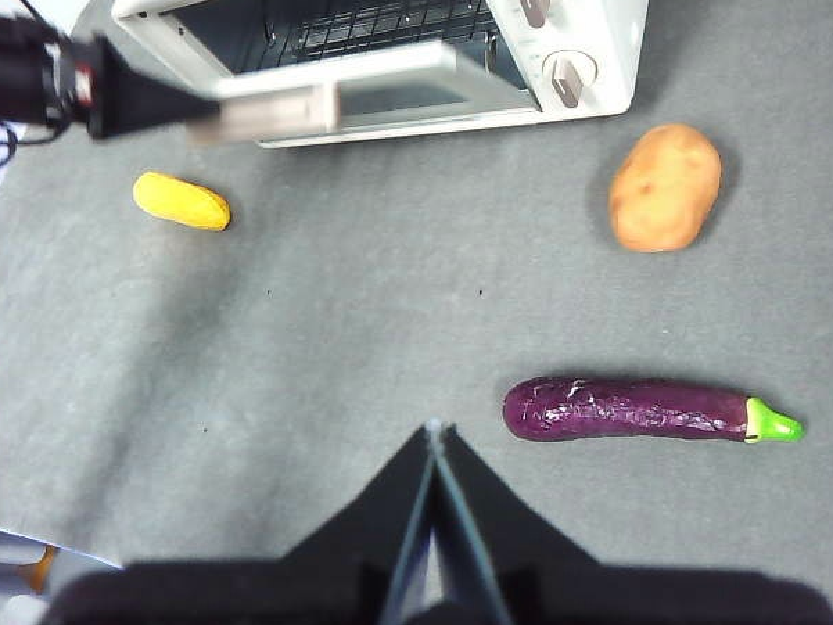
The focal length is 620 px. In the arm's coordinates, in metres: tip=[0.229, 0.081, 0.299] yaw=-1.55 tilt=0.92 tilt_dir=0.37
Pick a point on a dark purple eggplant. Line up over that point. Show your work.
Dark purple eggplant: at (548, 408)
Where the gripper would land: (635, 574)
Error right in the picture ≈ -0.035 m
Error up in the picture ≈ 0.093 m
Picture right, in the arm's axes = (cos(yaw), sin(yaw)) = (cos(-1.55), sin(-1.55)) = (0.021, -1.000)
Picture up, in the arm's axes = (-sin(yaw), cos(yaw)) = (1.000, 0.021)
Move = error right · picture right + error up · picture up = -0.035 · (0.021, -1.000) + 0.093 · (1.000, 0.021) = (0.092, 0.037) m
Goal = tip + move = (0.229, 0.081) + (0.092, 0.037) = (0.321, 0.118) m
Distance to move = √(0.092² + 0.037²) = 0.099 m
Lined up before moving (within 0.02 m)? 0.099 ≥ 0.02, so no
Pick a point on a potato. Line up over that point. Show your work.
Potato: at (665, 186)
Where the gripper would land: (635, 574)
Error right in the picture ≈ 0.057 m
Error up in the picture ≈ 0.220 m
Picture right, in the arm's axes = (cos(yaw), sin(yaw)) = (cos(-1.55), sin(-1.55)) = (0.021, -1.000)
Picture up, in the arm's axes = (-sin(yaw), cos(yaw)) = (1.000, 0.021)
Move = error right · picture right + error up · picture up = 0.057 · (0.021, -1.000) + 0.220 · (1.000, 0.021) = (0.221, -0.052) m
Goal = tip + move = (0.229, 0.081) + (0.221, -0.052) = (0.450, 0.029) m
Distance to move = √(0.221² + (-0.052)²) = 0.227 m
Lined up before moving (within 0.02 m)? 0.227 ≥ 0.02, so no
